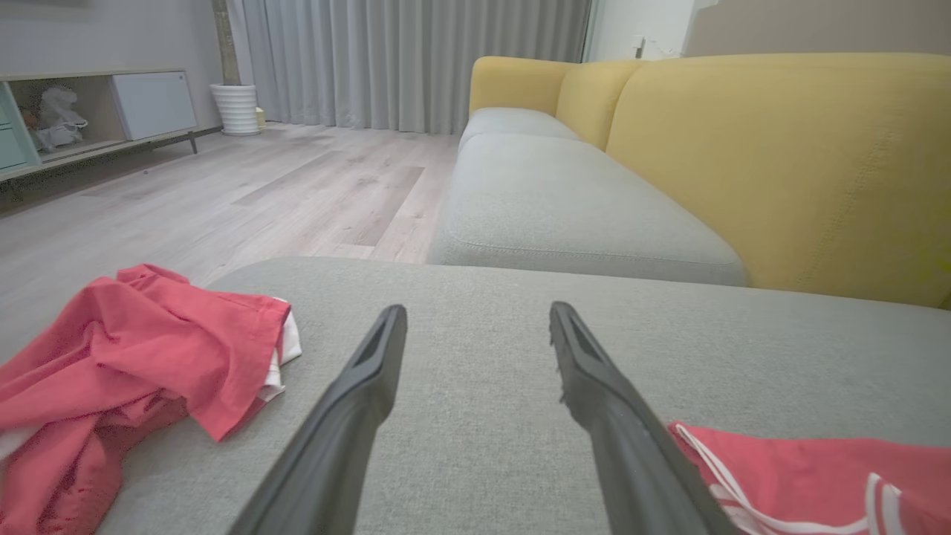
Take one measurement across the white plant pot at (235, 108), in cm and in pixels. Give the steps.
True span ≈ 27.6 cm
Edge pixels: (219, 110), (255, 107)
Span in the image = √((255 - 219)² + (110 - 107)²) = 36 px
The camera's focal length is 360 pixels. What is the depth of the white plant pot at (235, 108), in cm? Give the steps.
Distance from the camera = focal length · true span / span in the image = 360 · 27.6 / 36 = 276.0 cm
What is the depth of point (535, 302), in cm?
37.8
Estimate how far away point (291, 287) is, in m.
0.385
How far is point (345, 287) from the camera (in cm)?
38.7
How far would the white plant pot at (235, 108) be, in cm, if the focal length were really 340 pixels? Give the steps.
Distance from the camera = focal length · true span / span in the image = 340 · 27.6 / 36 = 260.7 cm
